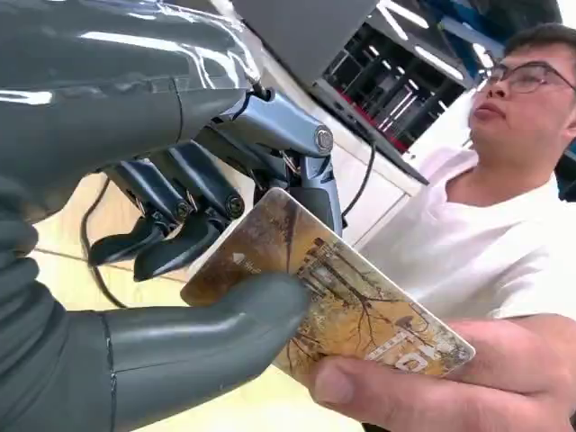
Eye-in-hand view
[request] Tell me the depth offset from pixel (222, 416) to pixel (363, 219). (in cm) Roughly is fine. Number only.
[reply] 15
[request] How far off is pixel (65, 295) from pixel (222, 416)? (in cm) Roughly is fine. Number only.
[reply] 17
[request] Give me the range from the camera to pixel (65, 295). (in cm) Roughly is fine. Number only.
[reply] 33
[request] If you stretched a string from pixel (87, 210) straight to pixel (72, 227), how long would it be? (in cm) Roughly is fine. Number only.
[reply] 4
